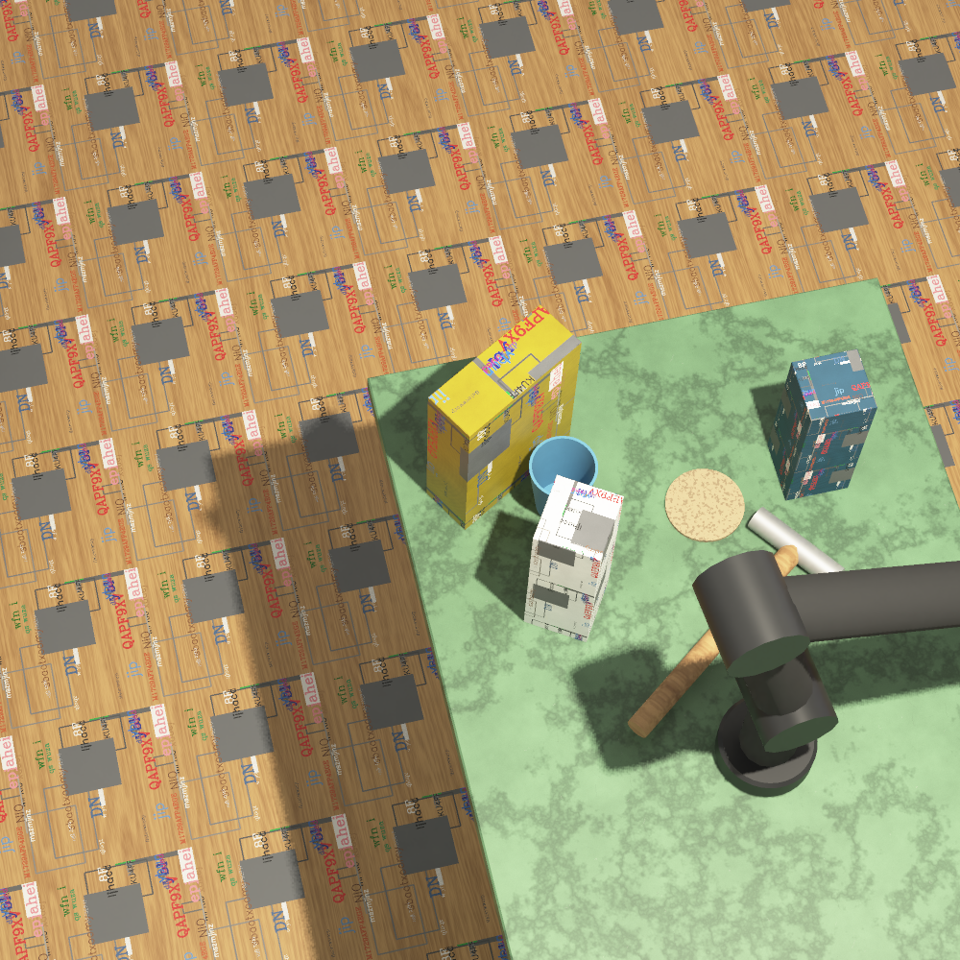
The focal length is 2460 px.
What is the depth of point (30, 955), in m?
3.239
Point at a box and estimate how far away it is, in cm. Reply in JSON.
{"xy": [500, 415], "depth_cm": 246.7}
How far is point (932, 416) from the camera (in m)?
3.623
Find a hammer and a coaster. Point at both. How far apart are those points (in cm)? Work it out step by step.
Hammer: pixel (706, 647), depth ≈ 256.6 cm
Coaster: pixel (705, 505), depth ≈ 266.1 cm
Difference across the image ≈ 14.7 cm
Depth difference = 266.1 - 256.6 = 9.5 cm
Total distance = √(difference across the image² + depth difference²) = √(14.7² + 9.5²) = 17.5 cm
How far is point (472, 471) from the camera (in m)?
2.527
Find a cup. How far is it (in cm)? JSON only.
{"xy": [562, 463], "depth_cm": 263.6}
